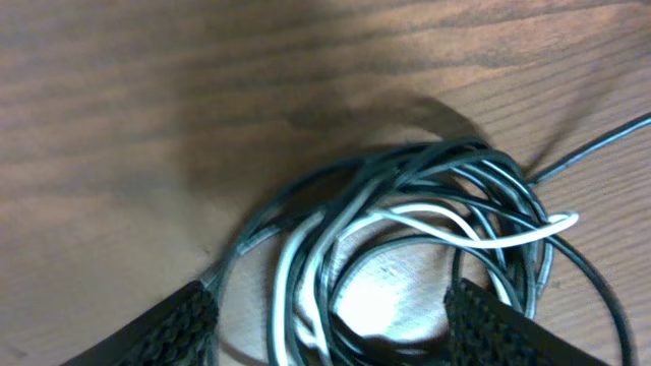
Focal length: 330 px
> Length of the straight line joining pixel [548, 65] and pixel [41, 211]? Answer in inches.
9.3 inches
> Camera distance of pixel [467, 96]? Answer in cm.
15.2 centimetres
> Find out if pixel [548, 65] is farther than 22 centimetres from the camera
no
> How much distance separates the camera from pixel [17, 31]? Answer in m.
0.134 metres
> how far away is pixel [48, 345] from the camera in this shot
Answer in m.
0.144 metres
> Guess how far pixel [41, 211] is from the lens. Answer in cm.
14.0 centimetres
